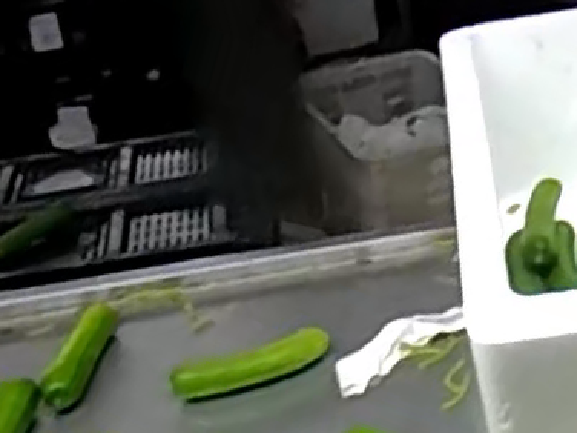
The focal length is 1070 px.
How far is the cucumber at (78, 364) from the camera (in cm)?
90.3
